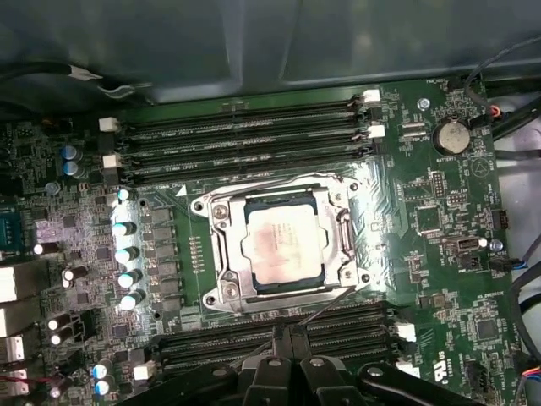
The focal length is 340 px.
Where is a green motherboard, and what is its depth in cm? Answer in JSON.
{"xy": [256, 206], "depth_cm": 19.7}
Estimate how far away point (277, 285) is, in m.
0.200
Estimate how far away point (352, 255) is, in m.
0.201
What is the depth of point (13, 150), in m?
0.193
